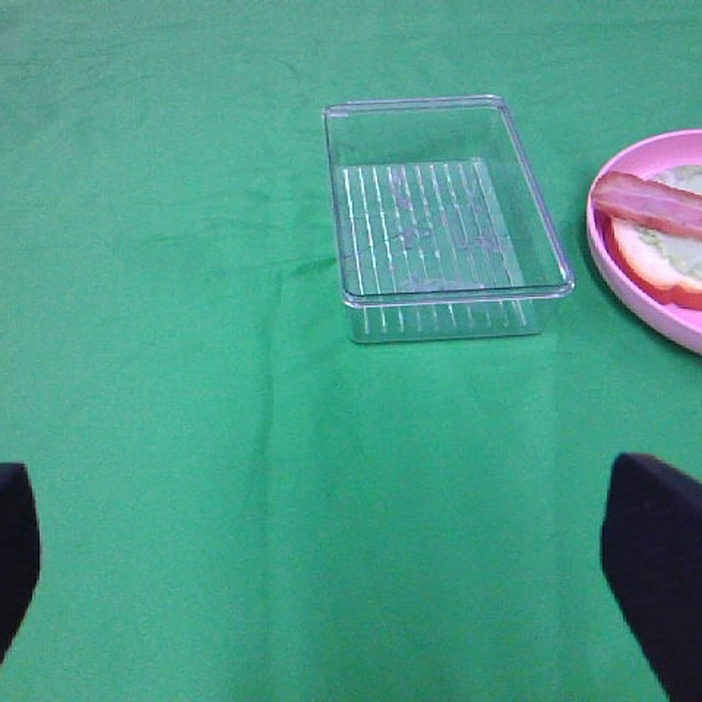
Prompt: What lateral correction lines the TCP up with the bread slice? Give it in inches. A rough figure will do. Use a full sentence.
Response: The side offset from the fingertips to the bread slice works out to 8 in to the right.

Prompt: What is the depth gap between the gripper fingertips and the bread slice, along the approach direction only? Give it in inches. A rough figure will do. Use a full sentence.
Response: In the gripper's forward direction, the gap from the tips to the bread slice measures 13 in.

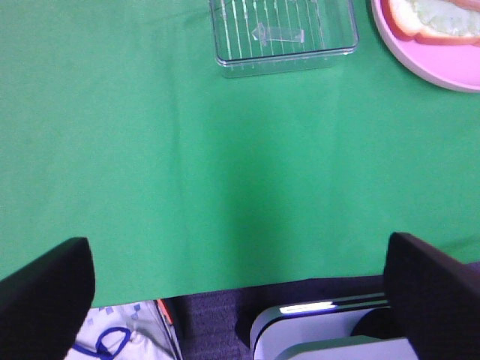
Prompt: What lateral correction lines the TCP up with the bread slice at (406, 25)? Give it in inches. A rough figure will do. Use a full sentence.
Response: The side offset from the fingertips to the bread slice at (406, 25) works out to 7 in to the right.

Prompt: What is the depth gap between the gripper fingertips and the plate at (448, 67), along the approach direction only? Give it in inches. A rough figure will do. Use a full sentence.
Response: In the gripper's forward direction, the gap from the tips to the plate measures 12 in.

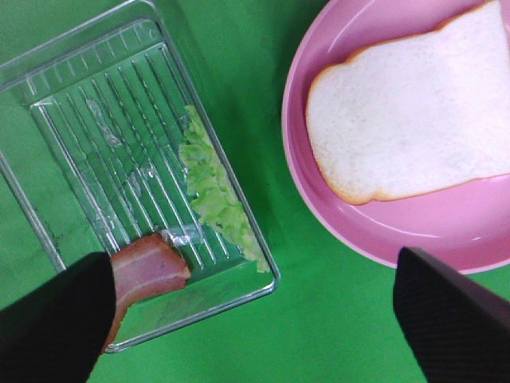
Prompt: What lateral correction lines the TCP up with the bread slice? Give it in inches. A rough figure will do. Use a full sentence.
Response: The side offset from the fingertips to the bread slice works out to 4 in to the right.

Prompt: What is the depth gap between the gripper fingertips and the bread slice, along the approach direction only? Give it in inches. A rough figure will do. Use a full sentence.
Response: In the gripper's forward direction, the gap from the tips to the bread slice measures 6 in.

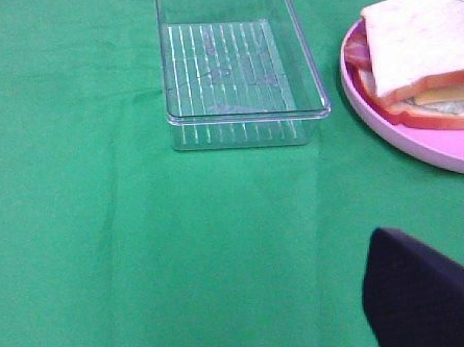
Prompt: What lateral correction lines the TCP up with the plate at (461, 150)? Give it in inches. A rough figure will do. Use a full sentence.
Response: The side offset from the fingertips to the plate works out to 10 in to the right.

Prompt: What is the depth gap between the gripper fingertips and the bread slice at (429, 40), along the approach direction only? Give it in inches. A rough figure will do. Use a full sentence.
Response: In the gripper's forward direction, the gap from the tips to the bread slice at (429, 40) measures 14 in.

